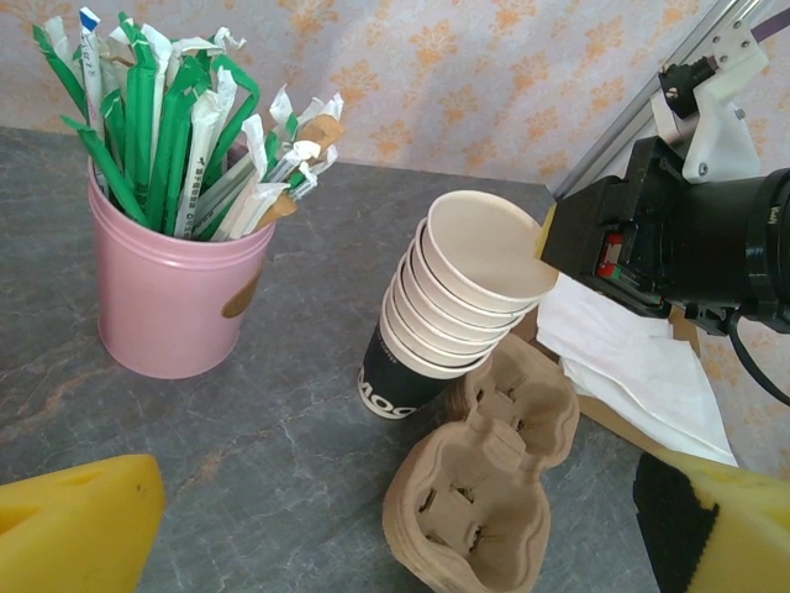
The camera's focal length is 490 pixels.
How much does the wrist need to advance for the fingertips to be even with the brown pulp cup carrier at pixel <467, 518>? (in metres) 0.184
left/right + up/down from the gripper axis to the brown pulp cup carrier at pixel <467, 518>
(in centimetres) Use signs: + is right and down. [5.4, 23.2]
